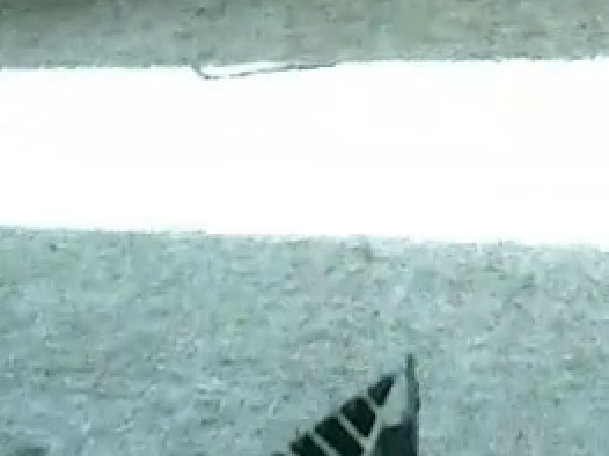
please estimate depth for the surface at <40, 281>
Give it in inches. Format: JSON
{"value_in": 13}
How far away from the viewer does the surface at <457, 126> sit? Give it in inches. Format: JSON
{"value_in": 14}
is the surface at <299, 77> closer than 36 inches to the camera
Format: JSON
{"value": true}
